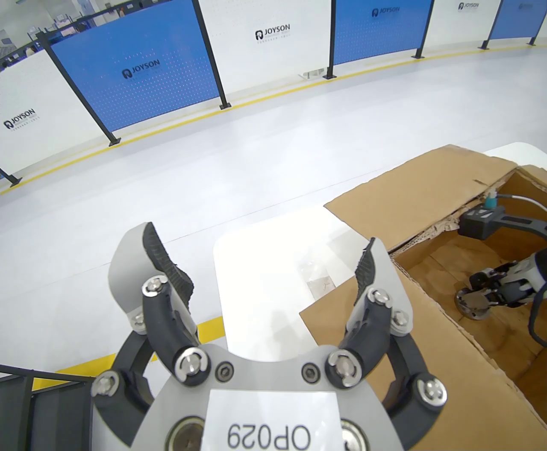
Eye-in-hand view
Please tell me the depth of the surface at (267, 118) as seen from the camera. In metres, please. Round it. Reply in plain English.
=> I'd say 2.2 meters.
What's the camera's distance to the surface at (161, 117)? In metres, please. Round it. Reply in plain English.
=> The camera is 2.4 meters from the surface at (161, 117).
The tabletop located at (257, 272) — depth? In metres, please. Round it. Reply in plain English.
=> Its depth is about 0.4 meters.
